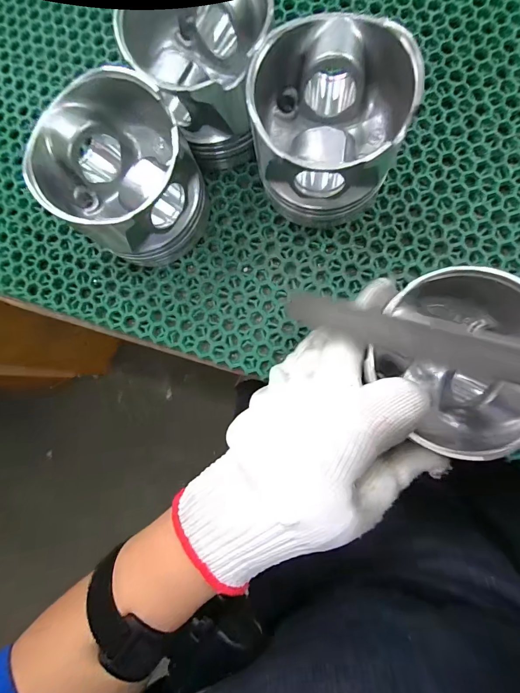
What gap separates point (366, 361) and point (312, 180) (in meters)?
0.114

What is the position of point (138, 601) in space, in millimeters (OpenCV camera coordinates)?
(-67, 140, 182)

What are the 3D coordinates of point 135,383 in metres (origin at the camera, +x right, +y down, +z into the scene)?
(-0.384, 0.114, 1.026)

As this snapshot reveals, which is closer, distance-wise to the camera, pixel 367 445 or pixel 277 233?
pixel 367 445

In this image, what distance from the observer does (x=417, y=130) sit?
23.7 cm

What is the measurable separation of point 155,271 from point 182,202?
6.3 cm

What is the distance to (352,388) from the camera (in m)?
0.161

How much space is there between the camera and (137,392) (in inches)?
40.71

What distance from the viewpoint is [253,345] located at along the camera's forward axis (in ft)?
0.780

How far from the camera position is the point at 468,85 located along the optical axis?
9.35 inches

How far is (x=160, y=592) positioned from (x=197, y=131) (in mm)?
282

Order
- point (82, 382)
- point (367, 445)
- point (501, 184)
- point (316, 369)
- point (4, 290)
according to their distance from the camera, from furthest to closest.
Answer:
point (82, 382) > point (4, 290) > point (501, 184) > point (316, 369) > point (367, 445)

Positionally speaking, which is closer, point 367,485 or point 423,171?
point 367,485

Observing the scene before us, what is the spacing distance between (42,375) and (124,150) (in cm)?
83.3

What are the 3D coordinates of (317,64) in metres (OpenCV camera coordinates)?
(0.032, -0.156, 0.183)

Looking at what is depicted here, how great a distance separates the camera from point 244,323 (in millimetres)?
240

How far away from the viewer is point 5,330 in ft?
2.431

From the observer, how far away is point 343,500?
6.02 inches

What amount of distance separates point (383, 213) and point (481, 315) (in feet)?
0.326

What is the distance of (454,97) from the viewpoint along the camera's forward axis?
9.36 inches

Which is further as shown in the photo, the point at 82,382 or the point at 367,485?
the point at 82,382

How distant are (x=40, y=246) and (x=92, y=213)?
0.074 meters

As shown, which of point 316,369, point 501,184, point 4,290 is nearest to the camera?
point 316,369
